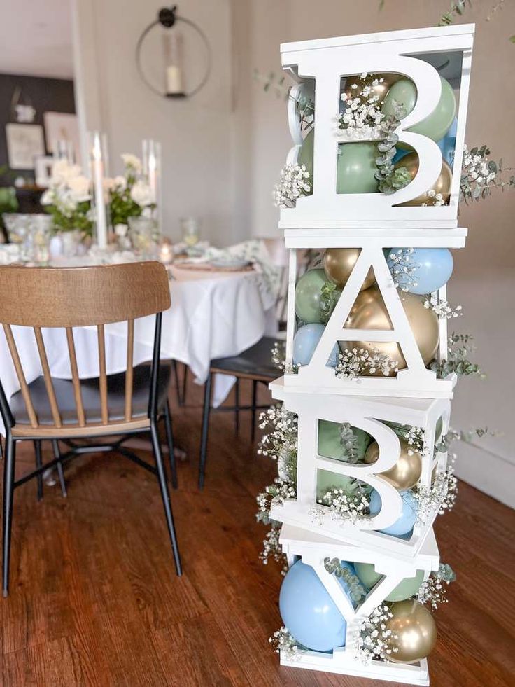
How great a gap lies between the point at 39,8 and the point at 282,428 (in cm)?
476

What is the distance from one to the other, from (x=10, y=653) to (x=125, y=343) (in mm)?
812

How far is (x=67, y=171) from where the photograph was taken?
2.04 m

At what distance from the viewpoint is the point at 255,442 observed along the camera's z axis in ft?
7.35

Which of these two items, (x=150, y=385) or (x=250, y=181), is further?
(x=250, y=181)

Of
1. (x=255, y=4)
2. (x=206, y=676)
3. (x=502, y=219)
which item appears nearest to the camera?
(x=206, y=676)

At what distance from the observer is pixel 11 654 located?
1.15 metres

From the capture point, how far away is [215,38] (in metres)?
3.45

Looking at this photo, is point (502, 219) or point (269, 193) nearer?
point (502, 219)

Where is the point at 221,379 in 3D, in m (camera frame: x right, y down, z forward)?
(-0.14, 0.14, 2.01)

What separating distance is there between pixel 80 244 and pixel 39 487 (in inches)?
40.0

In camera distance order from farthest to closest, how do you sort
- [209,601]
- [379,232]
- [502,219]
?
[502,219], [209,601], [379,232]

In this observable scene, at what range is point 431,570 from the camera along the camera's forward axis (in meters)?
1.02

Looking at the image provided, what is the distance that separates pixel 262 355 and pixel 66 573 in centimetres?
91

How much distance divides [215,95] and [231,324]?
246cm

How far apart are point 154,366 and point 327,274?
561mm

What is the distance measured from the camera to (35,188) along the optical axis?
655 cm

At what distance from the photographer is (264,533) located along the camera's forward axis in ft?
5.19

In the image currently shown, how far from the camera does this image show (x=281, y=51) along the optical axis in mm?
913

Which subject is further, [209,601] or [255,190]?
[255,190]

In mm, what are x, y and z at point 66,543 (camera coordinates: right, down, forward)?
(-580, 607, 1553)

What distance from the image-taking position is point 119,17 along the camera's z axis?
318 centimetres

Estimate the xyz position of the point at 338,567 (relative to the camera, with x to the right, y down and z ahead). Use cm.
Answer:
(16, 45, 104)
